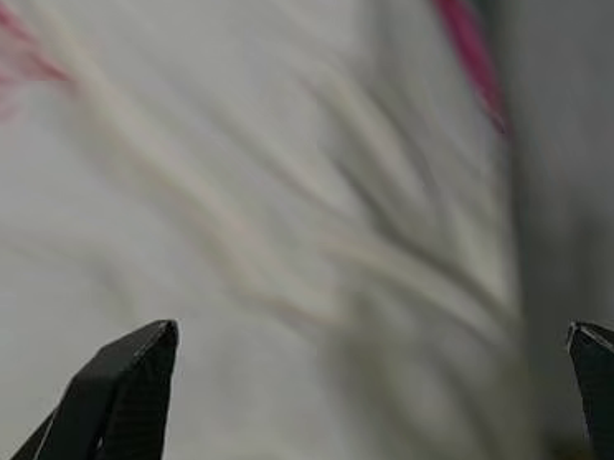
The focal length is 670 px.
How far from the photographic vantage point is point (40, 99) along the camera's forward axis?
10.22 inches

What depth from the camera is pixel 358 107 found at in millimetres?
235

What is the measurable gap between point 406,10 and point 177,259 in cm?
12.5

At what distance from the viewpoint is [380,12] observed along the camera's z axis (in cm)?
24.4

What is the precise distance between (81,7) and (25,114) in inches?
1.85

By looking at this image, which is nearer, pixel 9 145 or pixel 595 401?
pixel 595 401

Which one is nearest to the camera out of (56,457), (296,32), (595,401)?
(56,457)

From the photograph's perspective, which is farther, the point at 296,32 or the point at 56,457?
the point at 296,32

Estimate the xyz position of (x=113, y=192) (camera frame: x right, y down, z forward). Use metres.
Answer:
(-0.072, -0.014, 0.250)

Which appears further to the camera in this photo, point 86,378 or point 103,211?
point 103,211

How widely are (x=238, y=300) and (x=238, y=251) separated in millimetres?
17

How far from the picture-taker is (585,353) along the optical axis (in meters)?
0.109

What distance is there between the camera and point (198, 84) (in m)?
0.243

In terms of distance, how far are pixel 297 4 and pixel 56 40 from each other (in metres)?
0.096

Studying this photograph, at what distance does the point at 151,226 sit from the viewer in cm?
24.4

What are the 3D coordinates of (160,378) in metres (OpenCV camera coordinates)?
(-0.023, 0.023, 0.103)

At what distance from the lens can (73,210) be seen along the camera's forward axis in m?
0.251

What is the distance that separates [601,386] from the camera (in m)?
0.102

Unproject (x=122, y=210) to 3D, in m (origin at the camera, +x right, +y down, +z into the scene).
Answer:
(-0.068, -0.007, 0.248)

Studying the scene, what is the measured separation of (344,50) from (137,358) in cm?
16.8

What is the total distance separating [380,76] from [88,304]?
0.133 metres

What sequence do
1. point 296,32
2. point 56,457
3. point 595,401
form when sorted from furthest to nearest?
point 296,32
point 595,401
point 56,457

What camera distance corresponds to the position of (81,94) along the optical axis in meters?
0.256
